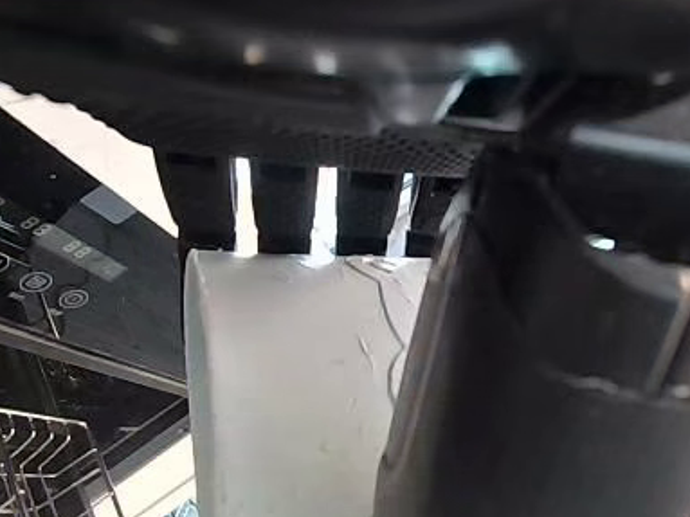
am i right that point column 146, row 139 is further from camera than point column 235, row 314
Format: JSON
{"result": false}

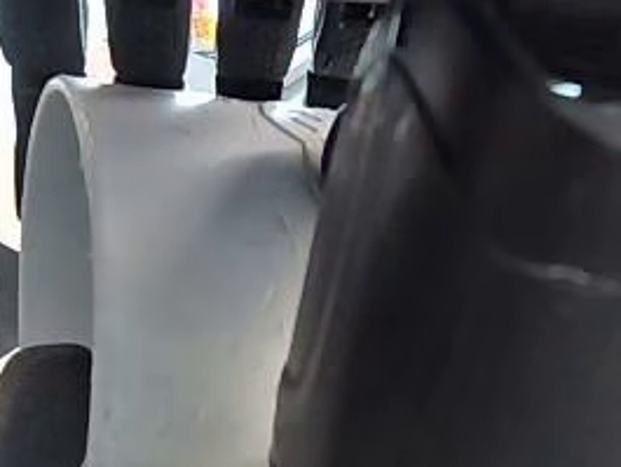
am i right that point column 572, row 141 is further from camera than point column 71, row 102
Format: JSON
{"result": false}

